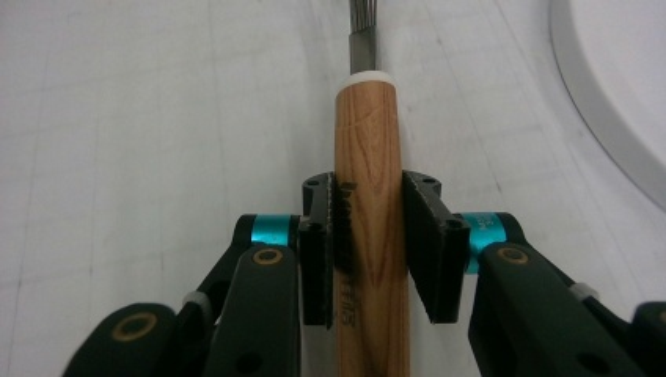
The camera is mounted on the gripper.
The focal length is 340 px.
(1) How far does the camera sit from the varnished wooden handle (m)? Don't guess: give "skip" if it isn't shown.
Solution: 0.083 m
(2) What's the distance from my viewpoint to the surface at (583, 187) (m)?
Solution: 0.118 m
